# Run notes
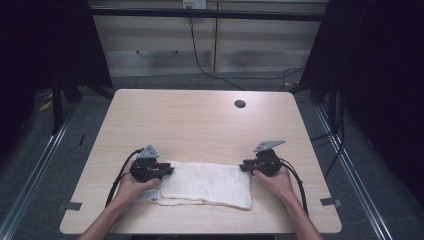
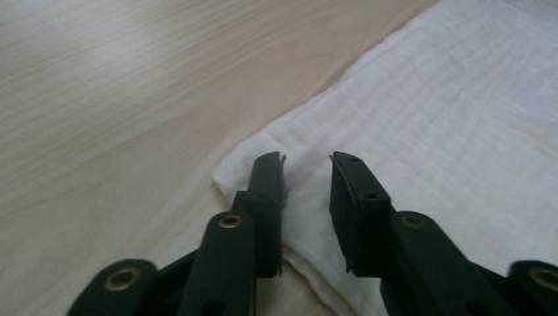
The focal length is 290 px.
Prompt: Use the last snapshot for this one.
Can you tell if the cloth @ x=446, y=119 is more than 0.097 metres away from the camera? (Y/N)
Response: Y

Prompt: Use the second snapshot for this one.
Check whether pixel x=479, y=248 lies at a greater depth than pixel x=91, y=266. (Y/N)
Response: Y

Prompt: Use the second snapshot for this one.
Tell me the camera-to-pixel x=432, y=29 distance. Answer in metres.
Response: 0.194 metres

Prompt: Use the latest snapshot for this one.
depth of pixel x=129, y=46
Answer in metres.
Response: 0.150 metres

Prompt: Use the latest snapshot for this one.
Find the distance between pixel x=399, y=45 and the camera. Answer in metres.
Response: 0.179 metres

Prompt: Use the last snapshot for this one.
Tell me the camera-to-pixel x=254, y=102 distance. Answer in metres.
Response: 0.143 metres

